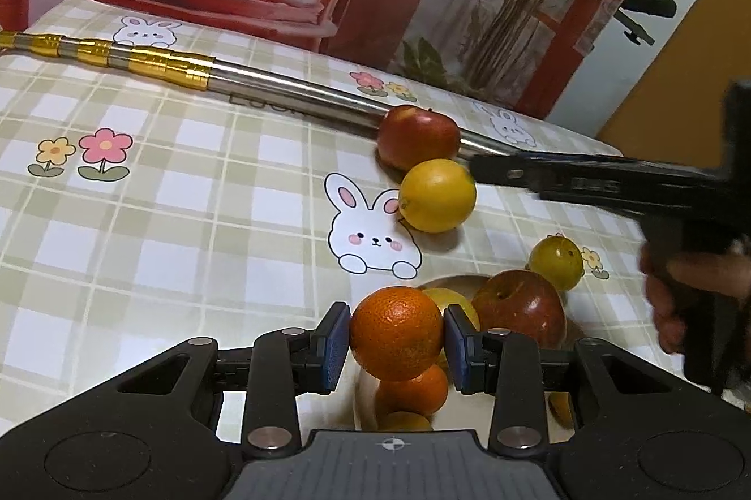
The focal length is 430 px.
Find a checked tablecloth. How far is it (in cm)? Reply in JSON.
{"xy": [176, 216], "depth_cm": 24.2}
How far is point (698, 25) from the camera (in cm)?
55.4
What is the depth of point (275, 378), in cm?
8.2
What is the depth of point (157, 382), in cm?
8.1
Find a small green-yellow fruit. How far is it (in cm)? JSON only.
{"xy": [556, 262], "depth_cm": 32.0}
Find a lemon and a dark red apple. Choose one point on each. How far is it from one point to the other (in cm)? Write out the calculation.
Lemon: pixel (437, 196), depth ≈ 29.9 cm
Dark red apple: pixel (519, 307), depth ≈ 22.9 cm
Gap across the image ≈ 7.7 cm
Depth gap = 29.9 - 22.9 = 7.0 cm
Distance = √(gap across the image² + depth gap²) = √(7.7² + 7.0²) = 10.4 cm
